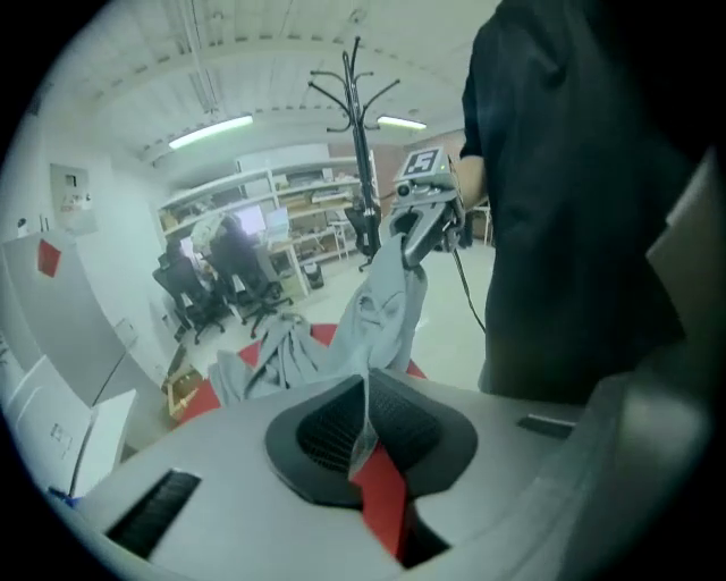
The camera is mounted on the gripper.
[request] 140 centimeters: is pixel (368, 134) farther than that from the camera? Reply YES or NO.
[reply] YES
[request] Estimate how far from the lens pixel (317, 268) is. (in centimetres)
[reply] 217 centimeters
[request] Estimate depth: pixel (296, 200). (in centimetres)
[reply] 246 centimeters
